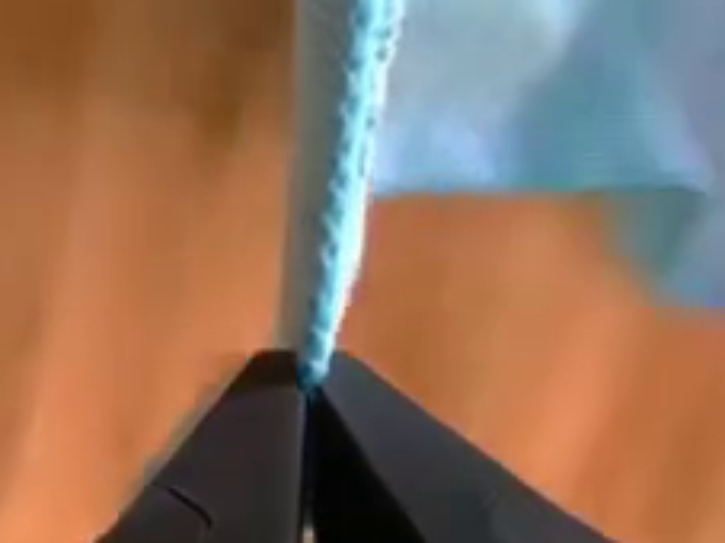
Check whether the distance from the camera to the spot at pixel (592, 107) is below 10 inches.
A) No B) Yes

A

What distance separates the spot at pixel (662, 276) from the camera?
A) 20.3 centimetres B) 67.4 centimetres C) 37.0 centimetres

C

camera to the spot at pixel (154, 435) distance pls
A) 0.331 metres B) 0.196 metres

A

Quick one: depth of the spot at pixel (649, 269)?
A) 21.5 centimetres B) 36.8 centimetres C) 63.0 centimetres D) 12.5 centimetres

B

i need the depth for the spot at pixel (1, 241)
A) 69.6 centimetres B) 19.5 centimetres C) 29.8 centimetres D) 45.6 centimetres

C

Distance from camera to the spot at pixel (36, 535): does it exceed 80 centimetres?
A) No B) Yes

A

